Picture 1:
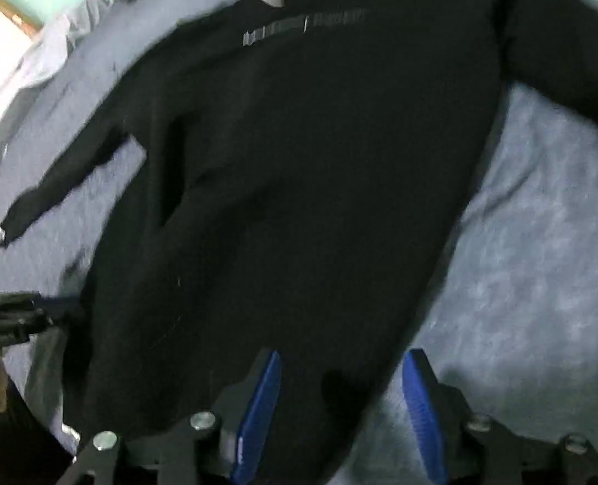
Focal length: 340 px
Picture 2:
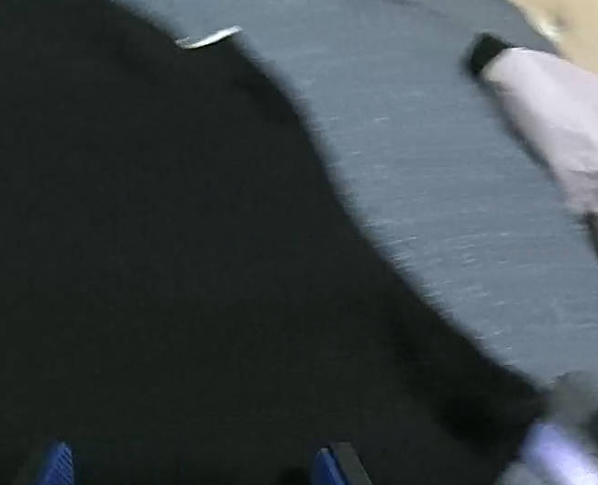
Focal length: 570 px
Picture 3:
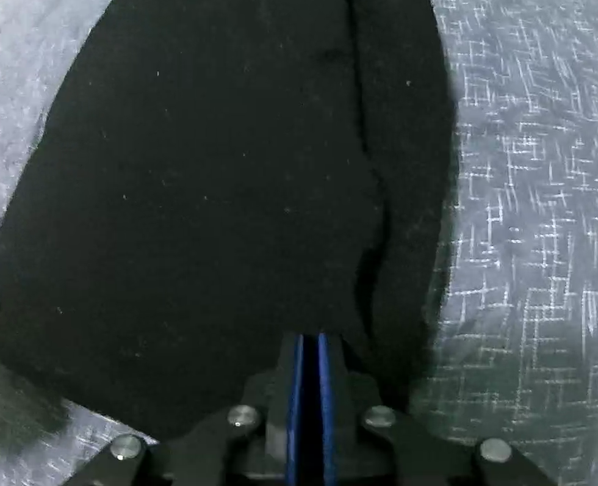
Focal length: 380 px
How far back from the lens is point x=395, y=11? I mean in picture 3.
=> Its depth is about 166 mm.
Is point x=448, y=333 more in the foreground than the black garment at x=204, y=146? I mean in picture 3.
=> yes
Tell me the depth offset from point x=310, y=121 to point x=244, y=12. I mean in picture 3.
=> by 27 mm
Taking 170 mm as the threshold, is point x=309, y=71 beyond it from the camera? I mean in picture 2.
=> yes
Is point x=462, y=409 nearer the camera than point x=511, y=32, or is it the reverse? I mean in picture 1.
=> Point x=462, y=409 is the nearer one.
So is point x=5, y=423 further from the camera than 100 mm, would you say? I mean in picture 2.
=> yes
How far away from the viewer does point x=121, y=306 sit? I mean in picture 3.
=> I'd estimate 139 mm.
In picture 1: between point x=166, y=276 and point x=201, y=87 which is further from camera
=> point x=201, y=87
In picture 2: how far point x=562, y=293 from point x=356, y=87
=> Around 234 mm.
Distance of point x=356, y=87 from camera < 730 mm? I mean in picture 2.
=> yes
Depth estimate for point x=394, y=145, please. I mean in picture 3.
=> I'd estimate 145 mm.
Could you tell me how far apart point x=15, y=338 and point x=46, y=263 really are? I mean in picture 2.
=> That's roughly 33 mm.
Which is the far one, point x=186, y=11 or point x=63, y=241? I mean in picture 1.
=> It's point x=186, y=11.
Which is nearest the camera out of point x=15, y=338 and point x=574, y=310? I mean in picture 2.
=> Point x=15, y=338 is closest.
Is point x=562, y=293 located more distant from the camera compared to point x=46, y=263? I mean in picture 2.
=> yes
